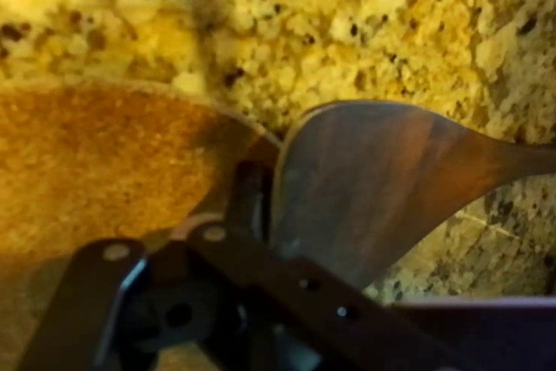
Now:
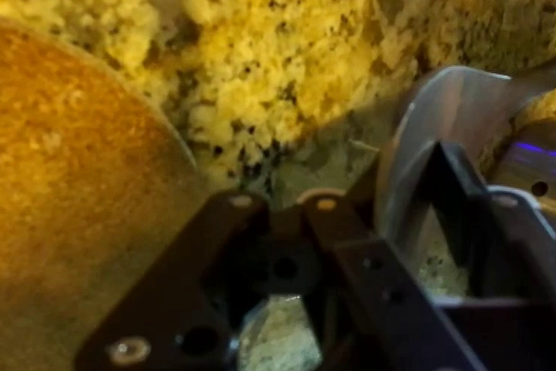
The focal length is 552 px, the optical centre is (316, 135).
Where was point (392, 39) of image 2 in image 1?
[496, 122]
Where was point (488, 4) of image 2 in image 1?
out of view
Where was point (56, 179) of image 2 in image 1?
hidden
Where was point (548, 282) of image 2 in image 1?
on the gripper
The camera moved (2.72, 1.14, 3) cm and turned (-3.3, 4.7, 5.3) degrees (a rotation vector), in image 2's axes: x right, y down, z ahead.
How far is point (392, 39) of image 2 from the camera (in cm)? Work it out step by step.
In image 1: (496, 122)
Lens distortion: small
Corrected for the turn = (496, 122) rotated by (3.3, -4.7, -5.3) degrees = (444, 77)
Disparity in x = 444 - 392 = 52 px
Pixels from centre = 444 - 316 = 128 px
Depth = (focal length · move right - pixels from centre · move ahead) / disparity = (552 · 2.72 - 128 · 3) / 52 = (1501.44 - 384) / 52 = 1117.44 / 52 = 21.5 cm
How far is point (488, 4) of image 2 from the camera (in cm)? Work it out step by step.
In image 1: out of view, so can't triangulate
Depth by eye ≈ 25.5 cm
